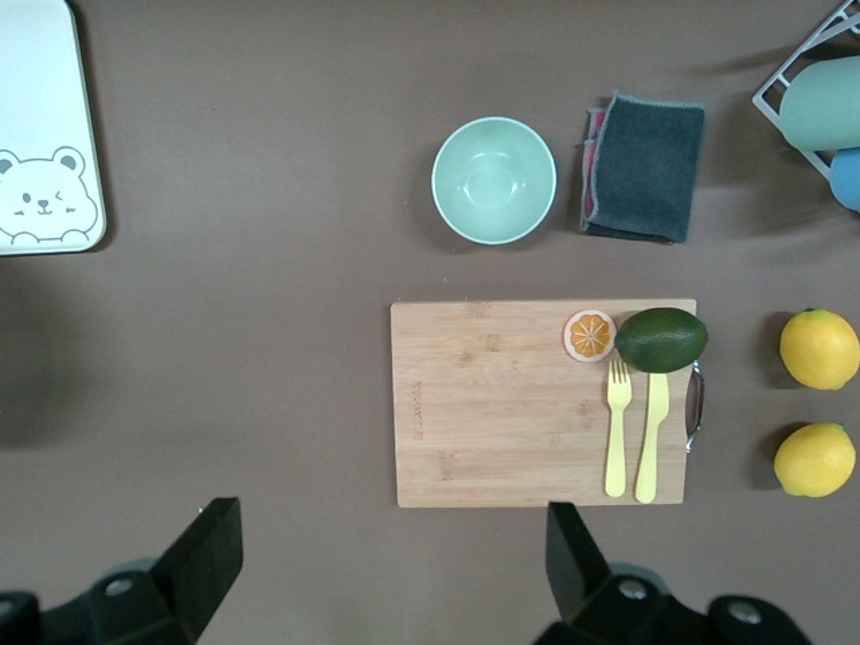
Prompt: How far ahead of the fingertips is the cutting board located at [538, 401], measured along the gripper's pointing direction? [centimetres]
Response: Something like 40.6 centimeters.

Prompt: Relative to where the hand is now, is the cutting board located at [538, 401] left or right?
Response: Easy: right.

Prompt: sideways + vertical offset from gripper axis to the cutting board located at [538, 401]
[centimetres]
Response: Move 13.1 centimeters right and 7.3 centimeters down.

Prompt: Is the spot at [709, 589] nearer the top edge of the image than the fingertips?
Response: No.

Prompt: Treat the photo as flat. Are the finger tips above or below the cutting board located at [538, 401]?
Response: The finger tips appear below the cutting board located at [538, 401] in the photo.

